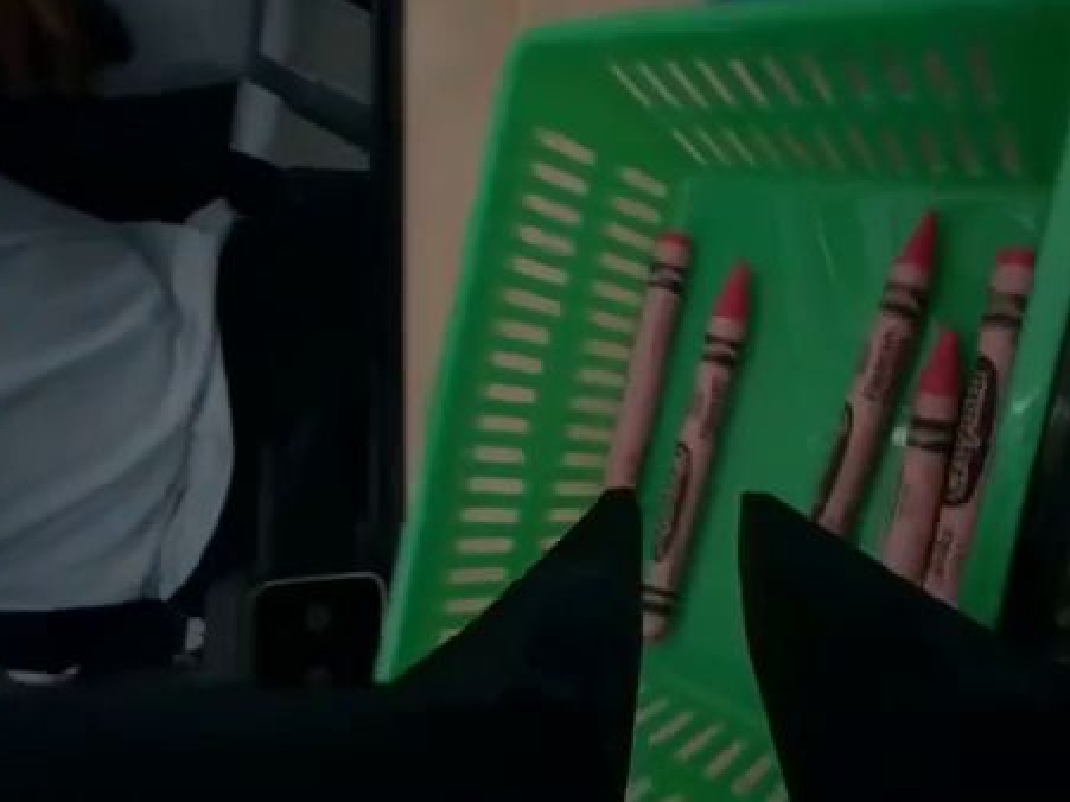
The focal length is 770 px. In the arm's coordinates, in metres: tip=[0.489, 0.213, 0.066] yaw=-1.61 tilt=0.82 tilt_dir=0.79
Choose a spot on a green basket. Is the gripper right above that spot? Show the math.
Green basket: pixel (546, 236)
Where the gripper would land: (865, 512)
Gap right in the picture ≈ -0.056 m
Gap up in the picture ≈ 0.061 m
Picture right, in the arm's axes = (cos(yaw), sin(yaw)) = (cos(-1.61), sin(-1.61)) = (-0.039, -0.999)
Picture up, in the arm's axes = (-sin(yaw), cos(yaw)) = (0.999, -0.039)
Move = gap right × picture right + gap up × picture up = -0.056 × (-0.039, -0.999) + 0.061 × (0.999, -0.039) = (0.063, 0.054) m
New position = tip + move = (0.489, 0.213) + (0.063, 0.054) = (0.552, 0.267) m
Length of the move = √(0.063² + 0.054²) = 0.083 m
Lined up (within 0.02 m)? 0.083 ≥ 0.02, so no
